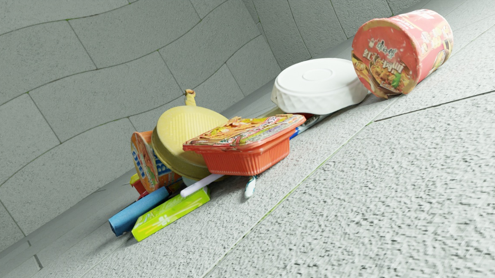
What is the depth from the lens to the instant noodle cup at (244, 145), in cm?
70.3
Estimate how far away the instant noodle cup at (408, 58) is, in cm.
67.2
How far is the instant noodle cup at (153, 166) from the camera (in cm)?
90.9
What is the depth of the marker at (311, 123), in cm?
81.9
